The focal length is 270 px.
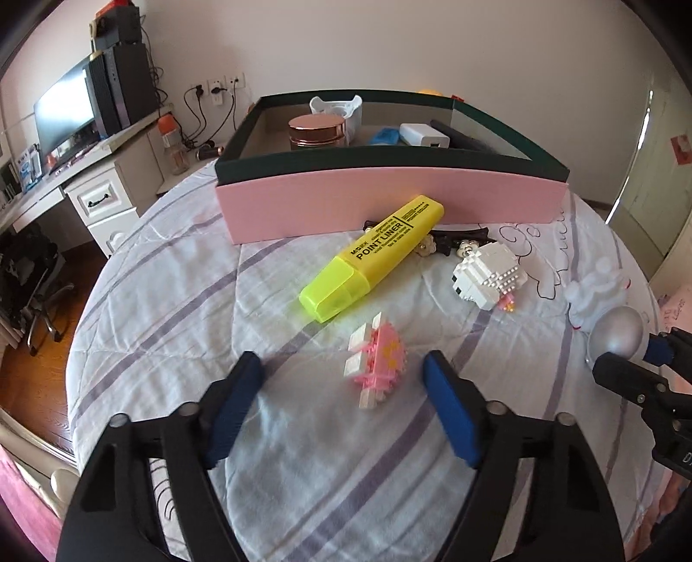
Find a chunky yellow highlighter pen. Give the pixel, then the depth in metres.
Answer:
(372,260), 0.134 metres

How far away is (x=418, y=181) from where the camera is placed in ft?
0.51

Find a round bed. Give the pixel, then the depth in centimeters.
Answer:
[173, 329], 12.5 centimeters

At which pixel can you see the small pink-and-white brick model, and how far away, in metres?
[376,368], 0.096 metres

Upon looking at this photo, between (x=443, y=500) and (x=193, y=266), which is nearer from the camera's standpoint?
(x=443, y=500)

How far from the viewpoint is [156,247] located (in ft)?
0.56

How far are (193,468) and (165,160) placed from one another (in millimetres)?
1186

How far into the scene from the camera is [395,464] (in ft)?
0.28

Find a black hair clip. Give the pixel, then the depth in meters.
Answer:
[441,238], 0.160 meters

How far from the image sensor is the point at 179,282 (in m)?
0.15

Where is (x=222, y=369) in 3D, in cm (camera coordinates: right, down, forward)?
(-5.5, 4.0, 11.3)

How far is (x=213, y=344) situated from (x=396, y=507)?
0.367ft

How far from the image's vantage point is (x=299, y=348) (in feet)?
0.40

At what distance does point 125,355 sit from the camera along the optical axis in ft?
0.37

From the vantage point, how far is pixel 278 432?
0.313ft

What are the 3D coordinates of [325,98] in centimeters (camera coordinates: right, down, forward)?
(-2.0, -24.7, 29.0)

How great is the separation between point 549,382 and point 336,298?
0.12m

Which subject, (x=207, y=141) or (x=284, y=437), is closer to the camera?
(x=284, y=437)

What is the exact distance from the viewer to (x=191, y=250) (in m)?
0.17

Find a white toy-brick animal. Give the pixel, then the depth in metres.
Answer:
(489, 277), 0.121 metres

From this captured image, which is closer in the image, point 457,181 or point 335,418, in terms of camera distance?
point 335,418

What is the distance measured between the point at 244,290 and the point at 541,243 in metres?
0.23
